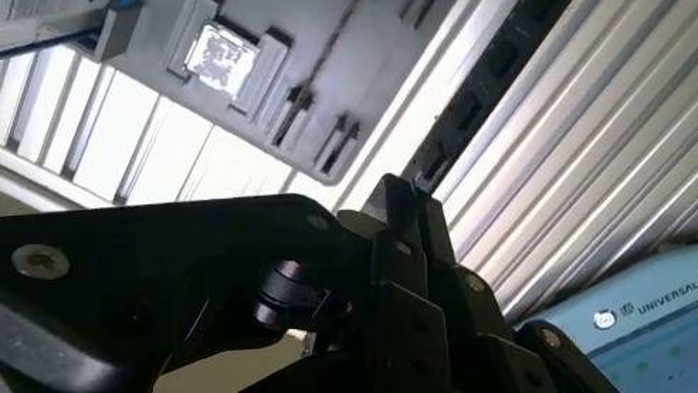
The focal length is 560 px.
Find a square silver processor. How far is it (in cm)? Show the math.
Location: (220, 58)
Edges: (194, 44), (247, 74)
Size in the image = √((247 − 194)² + (74 − 44)²) = 61 px
Real size ≈ 3.5 cm
Depth = focal length × real size ÷ size in the image = 560 × 3.5 ÷ 61 = 32.1 cm
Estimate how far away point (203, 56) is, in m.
0.341
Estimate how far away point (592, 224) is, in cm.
41.1
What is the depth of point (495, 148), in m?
0.385
